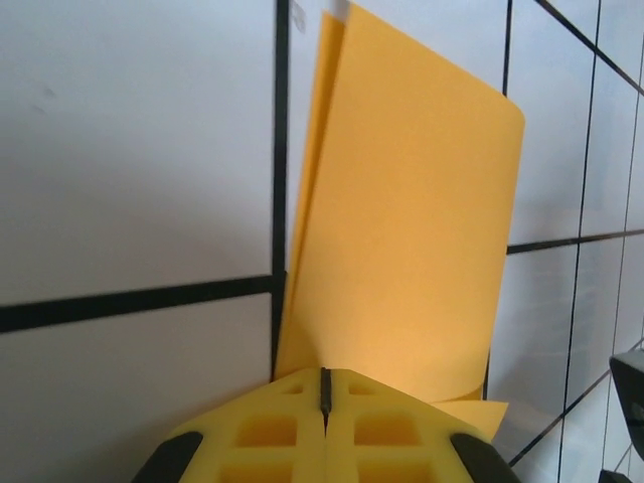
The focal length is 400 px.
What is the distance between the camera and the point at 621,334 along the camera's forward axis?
30.1 cm

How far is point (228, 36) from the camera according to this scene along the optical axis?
0.074 m

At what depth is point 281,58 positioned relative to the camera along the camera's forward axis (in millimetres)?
82

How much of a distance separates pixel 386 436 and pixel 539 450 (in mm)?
183

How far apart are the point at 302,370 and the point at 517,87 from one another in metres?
0.135

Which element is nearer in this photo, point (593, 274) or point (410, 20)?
point (410, 20)

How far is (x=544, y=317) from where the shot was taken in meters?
0.193

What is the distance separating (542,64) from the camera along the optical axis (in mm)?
165

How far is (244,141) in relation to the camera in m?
0.078

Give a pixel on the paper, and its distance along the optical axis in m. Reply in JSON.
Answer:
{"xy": [413, 221], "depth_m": 0.115}

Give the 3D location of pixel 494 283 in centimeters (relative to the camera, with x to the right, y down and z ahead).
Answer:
(6.6, 1.5, 15.1)

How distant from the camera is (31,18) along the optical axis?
0.180 ft

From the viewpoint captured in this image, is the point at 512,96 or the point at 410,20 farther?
the point at 512,96

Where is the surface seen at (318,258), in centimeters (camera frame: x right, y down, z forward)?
(0.0, 0.3, 9.3)

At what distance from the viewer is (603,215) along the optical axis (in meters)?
0.243

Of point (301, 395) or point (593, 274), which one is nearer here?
point (301, 395)

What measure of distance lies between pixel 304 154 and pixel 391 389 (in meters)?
0.053
